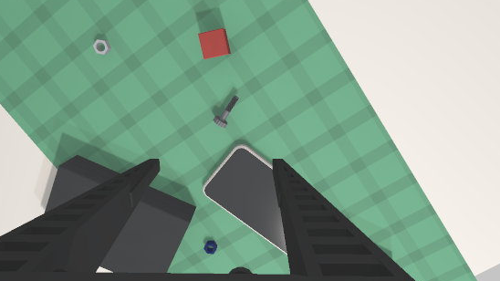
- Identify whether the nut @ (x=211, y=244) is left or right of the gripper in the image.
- Left.
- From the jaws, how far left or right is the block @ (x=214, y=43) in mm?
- Left: 13 mm.
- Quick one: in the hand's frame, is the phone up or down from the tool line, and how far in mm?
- Down: 87 mm.
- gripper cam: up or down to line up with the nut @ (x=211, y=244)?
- Down.
